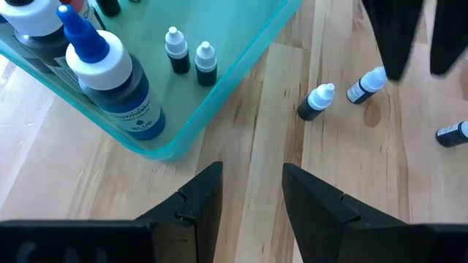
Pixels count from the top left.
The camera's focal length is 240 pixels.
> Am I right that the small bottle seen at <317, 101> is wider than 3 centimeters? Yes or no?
No
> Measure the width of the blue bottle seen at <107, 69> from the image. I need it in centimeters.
Around 3.3 centimeters
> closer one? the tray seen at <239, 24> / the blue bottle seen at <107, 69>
The blue bottle
